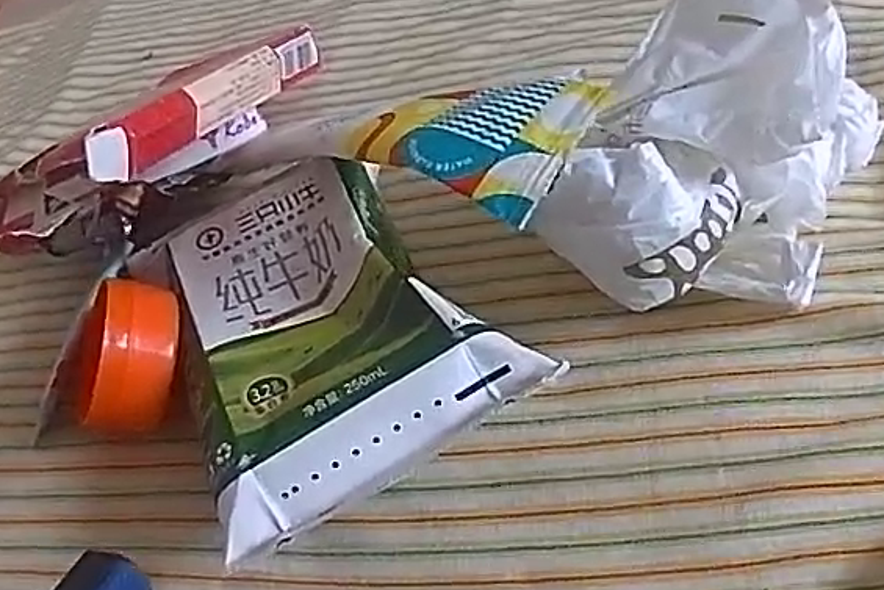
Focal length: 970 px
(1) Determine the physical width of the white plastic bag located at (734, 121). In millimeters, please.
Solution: Maybe 73 mm.
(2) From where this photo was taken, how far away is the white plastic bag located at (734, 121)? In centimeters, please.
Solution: The white plastic bag located at (734, 121) sits about 25.7 cm away.
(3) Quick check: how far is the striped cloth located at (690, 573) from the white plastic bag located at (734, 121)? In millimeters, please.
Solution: The distance is about 120 mm.
